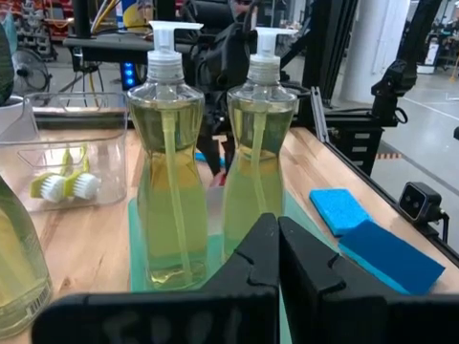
How far to the side of the end effector does the soap bottles at column 168, row 163 lie (m)? A rough figure will do.
=> Just about 0.08m left.
How far is it, along the gripper's heading, from the fingertips to the soap bottles at column 168, row 163 (m)? A rough figure will do.
=> 0.15m or so.
